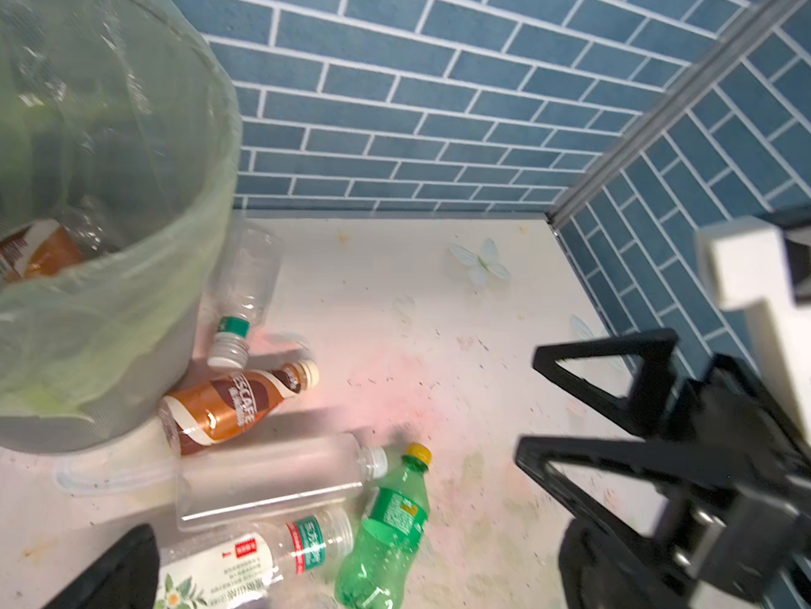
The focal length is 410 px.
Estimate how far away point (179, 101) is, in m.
0.302
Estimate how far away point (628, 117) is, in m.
0.692
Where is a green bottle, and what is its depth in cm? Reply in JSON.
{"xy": [374, 569], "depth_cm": 37.8}
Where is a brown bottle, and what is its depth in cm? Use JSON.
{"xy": [208, 412], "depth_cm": 38.1}
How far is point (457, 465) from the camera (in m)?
0.512
